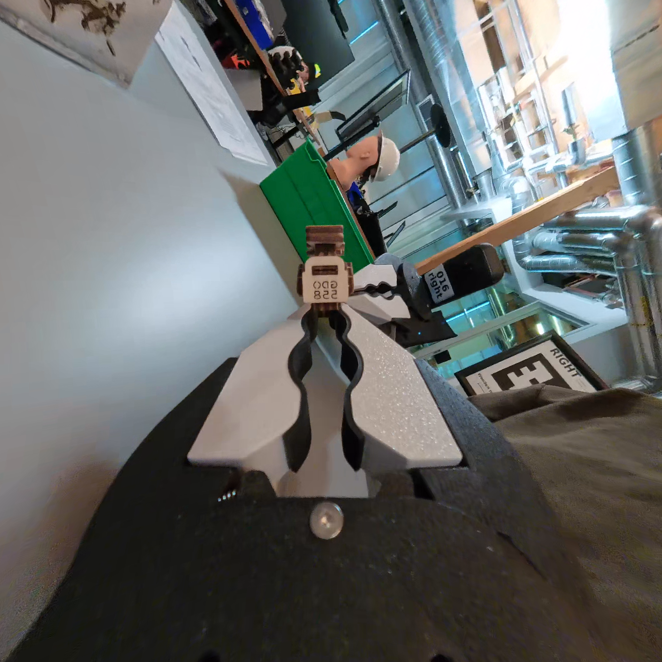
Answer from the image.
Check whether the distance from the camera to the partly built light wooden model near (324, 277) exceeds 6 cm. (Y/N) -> Y
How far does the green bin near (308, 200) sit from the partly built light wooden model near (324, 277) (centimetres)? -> approximately 38.2 cm
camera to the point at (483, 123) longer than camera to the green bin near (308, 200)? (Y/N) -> Y
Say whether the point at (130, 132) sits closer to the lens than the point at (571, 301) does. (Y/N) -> Y
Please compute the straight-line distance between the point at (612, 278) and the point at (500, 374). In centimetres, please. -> approximately 330.0 cm
